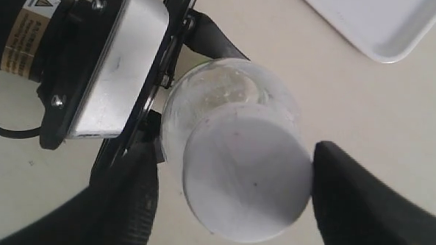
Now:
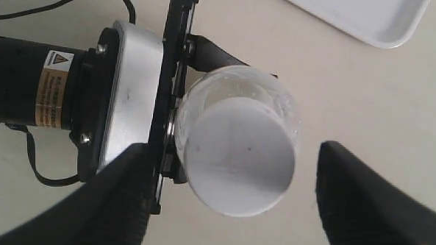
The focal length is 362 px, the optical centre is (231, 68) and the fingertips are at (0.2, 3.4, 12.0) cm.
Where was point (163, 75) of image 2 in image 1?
[160, 50]
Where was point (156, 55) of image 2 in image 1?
[159, 27]
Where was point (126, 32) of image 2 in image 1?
out of view
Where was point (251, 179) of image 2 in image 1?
[258, 205]
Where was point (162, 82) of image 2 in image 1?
[157, 57]
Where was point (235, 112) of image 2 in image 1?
[247, 125]
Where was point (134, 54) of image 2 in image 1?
[136, 20]
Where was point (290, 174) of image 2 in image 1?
[303, 203]
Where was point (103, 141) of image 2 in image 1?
[78, 109]
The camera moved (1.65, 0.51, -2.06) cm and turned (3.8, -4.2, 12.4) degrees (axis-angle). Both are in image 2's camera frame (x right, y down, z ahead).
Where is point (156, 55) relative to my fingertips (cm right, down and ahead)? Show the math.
Match in image 1: (159, 27)
Lens distortion: small
Without the rotation = (159, 27) rotated by (-3.8, 4.2, -12.4) degrees = (182, 65)
Disparity in x = 182 - 156 = 26 px
Pixels from centre = 182 - 231 = -49 px
Depth = (focal length * move right - pixels from centre * move ahead) / disparity = (362 * 1.65 - (-49) * (-2.06)) / 26 = (597.3 - 100.94) / 26 = 496.36 / 26 = 19.1 cm
Right of the camera = (x - centre x) * depth / focal length = (156 - 231) * 19.1 / 362 = -4.0 cm
Down from the camera = (y - centre y) * depth / focal length = (55 - 68) * 19.1 / 362 = -0.7 cm
Offset = (right, down, depth) - fingertips = (-4.0, -0.7, 19.1) - (0.2, 3.4, 12.0) = (-4.2, -4.1, 7.1) cm
Is that point where the fingertips would close? no
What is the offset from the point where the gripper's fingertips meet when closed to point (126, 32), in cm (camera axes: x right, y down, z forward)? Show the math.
Match in image 1: out of view, so can't triangulate
Depth by eye ≈ 18.6 cm
Right of the camera = (x - centre x) * depth / focal length = (126 - 231) * 18.6 / 362 = -5.4 cm
Down from the camera = (y - centre y) * depth / focal length = (32 - 68) * 18.6 / 362 = -1.8 cm
Offset = (right, down, depth) - fingertips = (-5.4, -1.8, 18.6) - (0.2, 3.4, 12.0) = (-5.6, -5.2, 6.6) cm
Is that point where the fingertips would close? no
